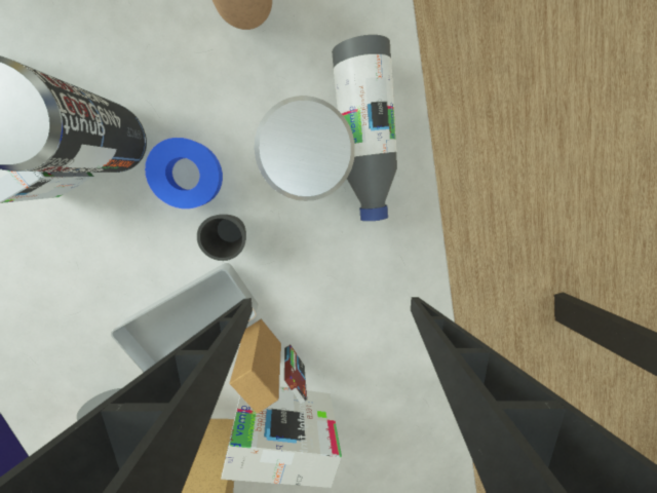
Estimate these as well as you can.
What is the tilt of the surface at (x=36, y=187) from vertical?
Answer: ~2 degrees
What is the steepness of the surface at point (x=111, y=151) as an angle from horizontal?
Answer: ~90 degrees
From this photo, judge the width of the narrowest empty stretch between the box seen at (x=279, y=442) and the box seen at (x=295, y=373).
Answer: ~3 centimetres
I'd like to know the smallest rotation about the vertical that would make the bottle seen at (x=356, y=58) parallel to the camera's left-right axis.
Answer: ~83 degrees
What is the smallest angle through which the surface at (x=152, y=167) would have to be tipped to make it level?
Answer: ~0 degrees
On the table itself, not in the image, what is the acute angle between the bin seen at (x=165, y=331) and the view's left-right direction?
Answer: ~29 degrees
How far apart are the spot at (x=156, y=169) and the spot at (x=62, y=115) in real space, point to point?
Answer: ~10 centimetres
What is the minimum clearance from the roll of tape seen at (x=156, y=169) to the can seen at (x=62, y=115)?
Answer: ~1 centimetre
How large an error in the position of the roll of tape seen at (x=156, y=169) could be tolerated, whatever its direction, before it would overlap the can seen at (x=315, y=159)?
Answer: ~5 centimetres
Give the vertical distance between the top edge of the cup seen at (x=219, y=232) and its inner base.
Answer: ~4 centimetres
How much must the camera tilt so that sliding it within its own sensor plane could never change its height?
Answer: ~16 degrees
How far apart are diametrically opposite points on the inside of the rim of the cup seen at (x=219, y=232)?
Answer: ~4 centimetres
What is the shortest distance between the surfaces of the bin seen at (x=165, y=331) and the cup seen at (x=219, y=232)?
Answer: ~2 centimetres
